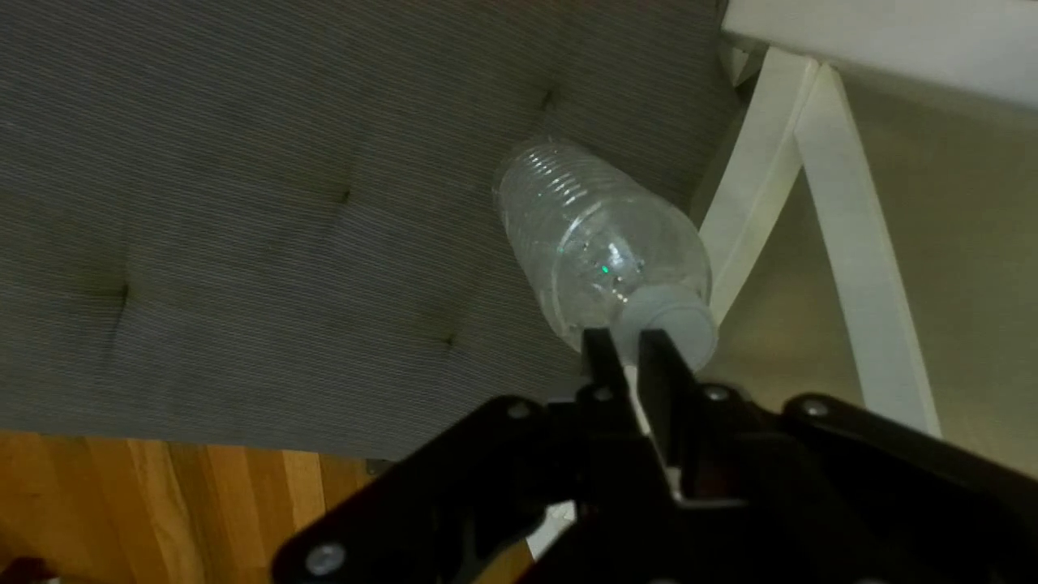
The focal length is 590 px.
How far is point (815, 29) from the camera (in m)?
0.270
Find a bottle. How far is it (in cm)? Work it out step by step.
Location: (606, 246)
Endpoints: (535, 292), (688, 219)
Span in pixels = sqrt((688 - 535)^2 + (292 - 219)^2) = 170 px
Real span: about 6.0 cm
Distance from the camera = focal length * real span / span in pixels = 590 * 6.0 / 170 = 20.8 cm
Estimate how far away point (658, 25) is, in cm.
32.1
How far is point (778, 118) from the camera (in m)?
0.293
